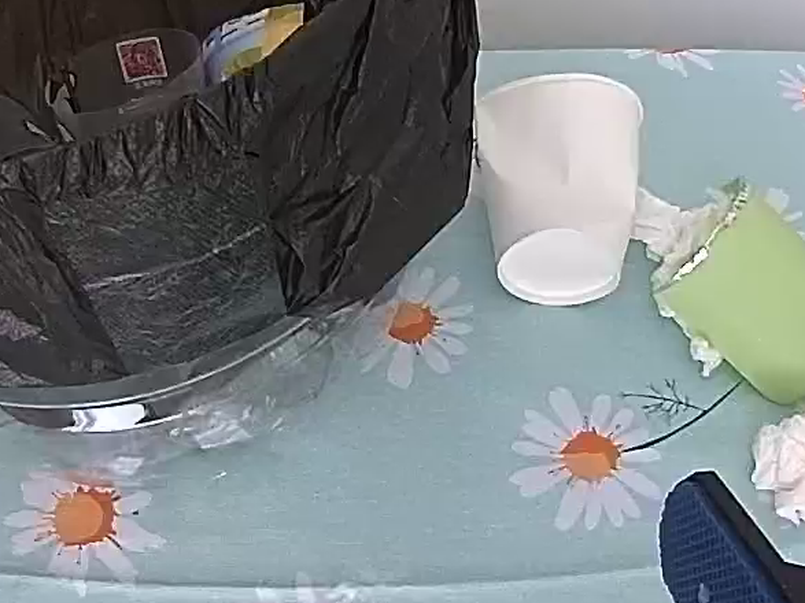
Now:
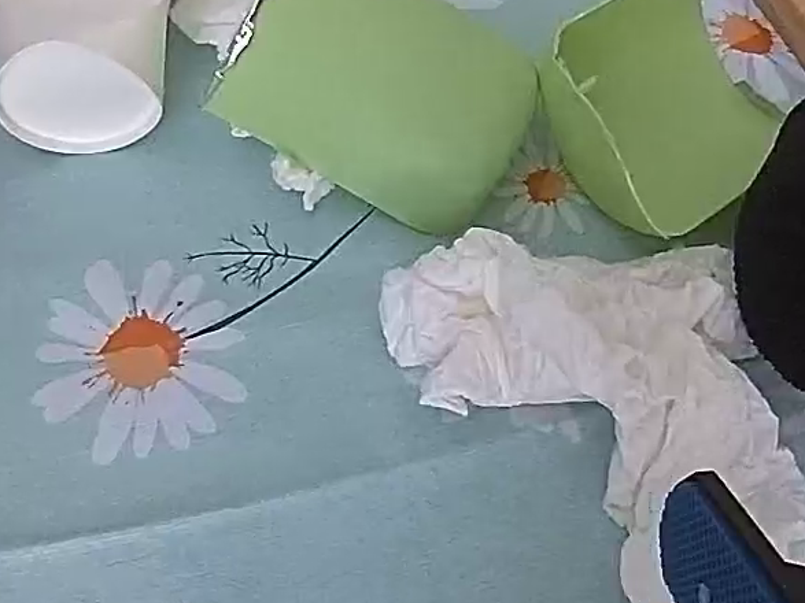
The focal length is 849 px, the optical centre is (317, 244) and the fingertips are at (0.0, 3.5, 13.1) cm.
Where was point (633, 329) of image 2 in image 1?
out of view
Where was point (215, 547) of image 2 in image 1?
[636, 593]
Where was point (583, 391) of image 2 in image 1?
out of view
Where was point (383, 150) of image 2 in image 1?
[773, 348]
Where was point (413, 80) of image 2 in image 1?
[797, 304]
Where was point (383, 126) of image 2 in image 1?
[773, 331]
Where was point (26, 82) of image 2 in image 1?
[531, 251]
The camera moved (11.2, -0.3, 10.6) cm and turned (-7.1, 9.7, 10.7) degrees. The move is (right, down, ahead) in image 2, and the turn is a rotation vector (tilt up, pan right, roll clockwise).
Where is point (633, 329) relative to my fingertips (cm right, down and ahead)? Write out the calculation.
Match in image 1: out of view, so can't triangulate
Estimated depth ≈ 19.4 cm
Right of the camera ≈ 7.6 cm
Down from the camera ≈ 2.0 cm
Offset = (right, down, depth) - fingertips = (7.6, 2.0, 19.4) - (0.0, 3.5, 13.1) = (7.6, -1.5, 6.3) cm
If I closed now, would that point be between the fingertips? no
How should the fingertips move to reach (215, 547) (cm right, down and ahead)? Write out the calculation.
Match in image 1: (636, 593)
Lens distortion: too large to triangulate
Estimated depth ≈ 20.0 cm
Right of the camera ≈ -2.5 cm
Down from the camera ≈ 7.5 cm
Offset = (right, down, depth) - fingertips = (-2.5, 7.5, 20.0) - (0.0, 3.5, 13.1) = (-2.5, 4.0, 6.9) cm
If I closed now, would that point be between the fingertips? no
